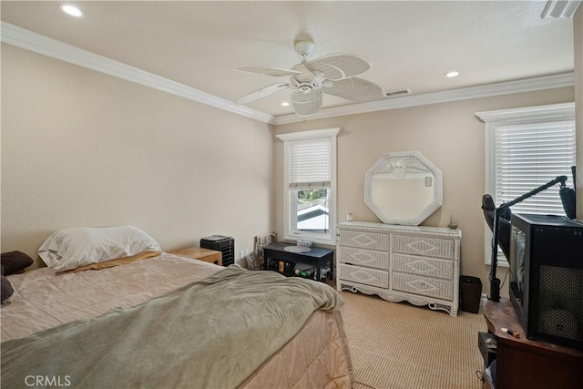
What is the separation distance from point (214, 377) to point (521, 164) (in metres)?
3.76

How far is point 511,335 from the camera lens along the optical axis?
1.41 m

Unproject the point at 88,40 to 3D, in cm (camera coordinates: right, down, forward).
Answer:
(-174, -132, 230)

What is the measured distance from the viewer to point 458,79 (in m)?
3.06

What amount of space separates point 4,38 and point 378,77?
11.0 ft

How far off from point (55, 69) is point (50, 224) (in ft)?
4.46

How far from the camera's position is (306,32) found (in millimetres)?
2137

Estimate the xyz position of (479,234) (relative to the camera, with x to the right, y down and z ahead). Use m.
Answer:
(2.31, 0.49, 3.29)

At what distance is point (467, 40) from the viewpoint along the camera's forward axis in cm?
224

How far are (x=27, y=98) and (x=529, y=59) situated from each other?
4495 millimetres

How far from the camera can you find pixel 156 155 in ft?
10.3

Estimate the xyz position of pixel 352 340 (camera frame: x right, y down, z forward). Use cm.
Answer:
(59, 139, 255)

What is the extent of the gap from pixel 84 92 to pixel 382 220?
147 inches

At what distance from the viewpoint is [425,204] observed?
140 inches

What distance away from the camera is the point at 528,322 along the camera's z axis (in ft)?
4.53

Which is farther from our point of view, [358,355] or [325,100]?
[325,100]

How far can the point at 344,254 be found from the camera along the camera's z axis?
3693mm

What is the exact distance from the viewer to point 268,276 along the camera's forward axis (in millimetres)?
1945

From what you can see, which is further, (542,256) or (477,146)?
(477,146)

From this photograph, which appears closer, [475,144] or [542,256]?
[542,256]

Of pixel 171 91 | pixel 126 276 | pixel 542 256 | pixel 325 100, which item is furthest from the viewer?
pixel 325 100

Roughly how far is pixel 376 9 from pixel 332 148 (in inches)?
96.6

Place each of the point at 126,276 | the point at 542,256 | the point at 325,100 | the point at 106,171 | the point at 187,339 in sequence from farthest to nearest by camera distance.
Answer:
the point at 325,100, the point at 106,171, the point at 126,276, the point at 542,256, the point at 187,339
